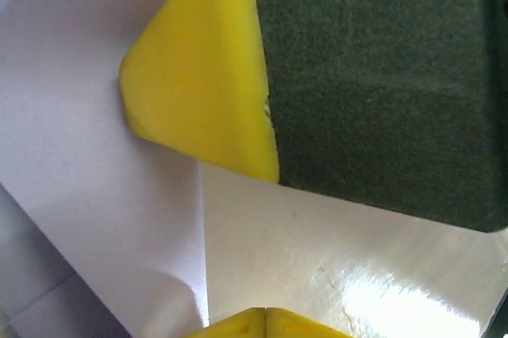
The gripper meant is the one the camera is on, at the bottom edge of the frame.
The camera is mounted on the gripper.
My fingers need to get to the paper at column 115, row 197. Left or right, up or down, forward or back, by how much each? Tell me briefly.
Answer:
I'd say 3.3 centimeters left, 3.4 centimeters up and 0.3 centimeters forward.
